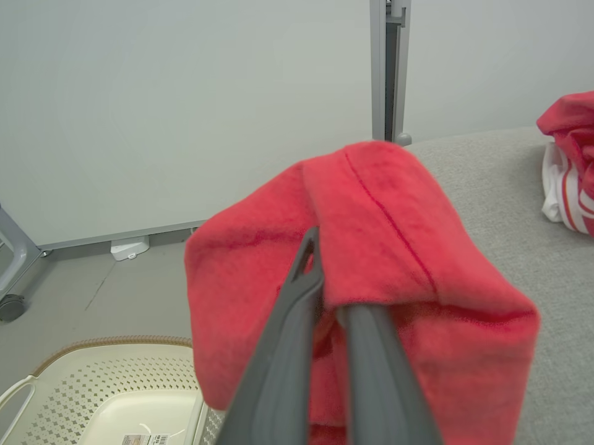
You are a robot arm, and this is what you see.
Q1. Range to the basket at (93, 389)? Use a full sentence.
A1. By my estimate, the basket at (93, 389) is 547 millimetres from the camera.

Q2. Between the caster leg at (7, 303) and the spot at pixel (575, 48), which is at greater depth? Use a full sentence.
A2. In terms of distance to the camera, between the caster leg at (7, 303) and the spot at pixel (575, 48) the larger belongs to the caster leg at (7, 303).

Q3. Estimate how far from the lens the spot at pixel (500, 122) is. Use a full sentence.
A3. Looking through the camera, the spot at pixel (500, 122) is about 682 millimetres away.

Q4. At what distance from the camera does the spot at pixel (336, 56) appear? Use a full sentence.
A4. The z-distance from the camera to the spot at pixel (336, 56) is 593 millimetres.

